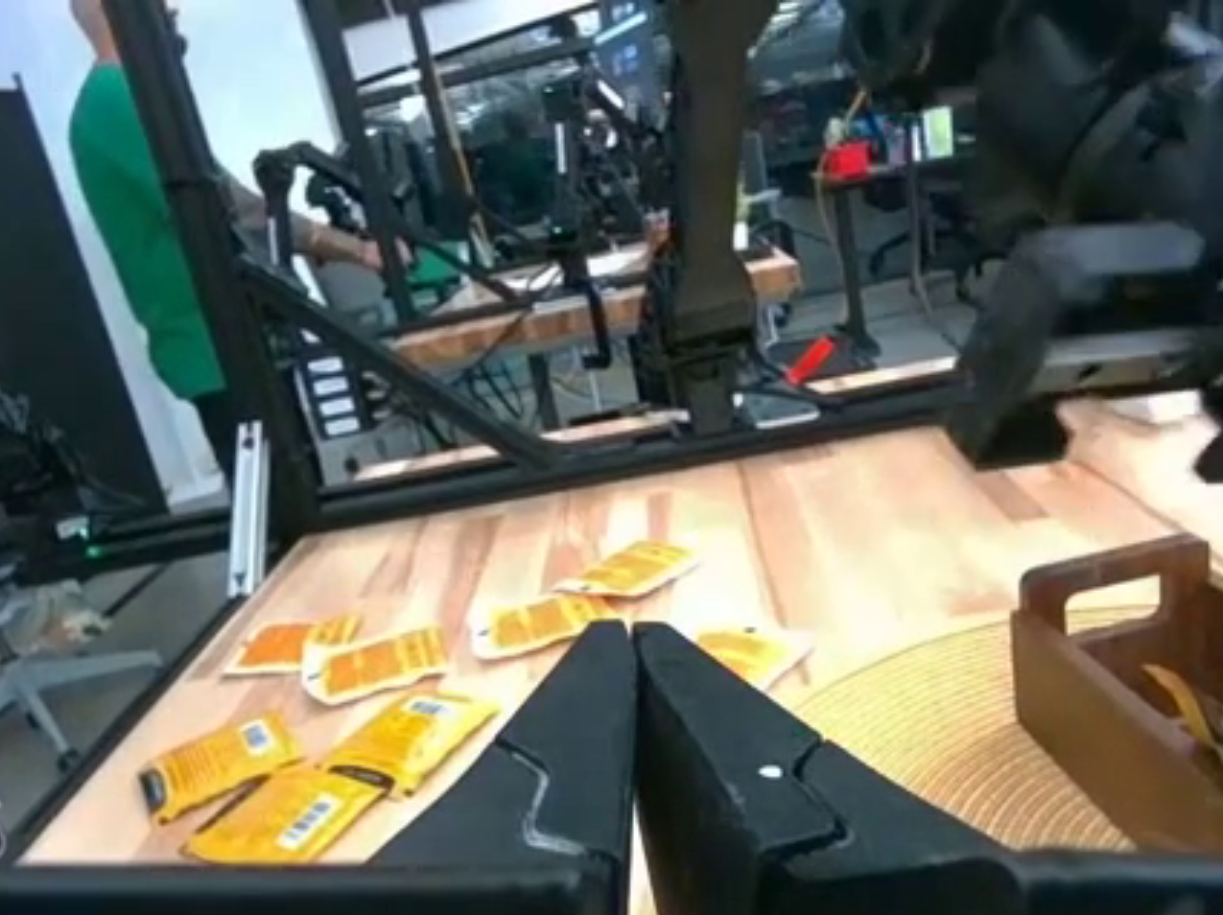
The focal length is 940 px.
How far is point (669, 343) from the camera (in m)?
0.70
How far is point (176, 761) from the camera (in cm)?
48.3
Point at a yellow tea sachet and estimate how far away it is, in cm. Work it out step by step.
Position in the image: (231, 758)
Endpoints: (146, 796), (287, 732)
Size in the image = √((287 − 146)² + (796 − 732)²) = 155 px
Actual size ≈ 7.4 cm
Distance from the camera = focal length × actual size / size in the image = 940 × 7.4 / 155 = 44.9 cm
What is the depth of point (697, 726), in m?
0.08
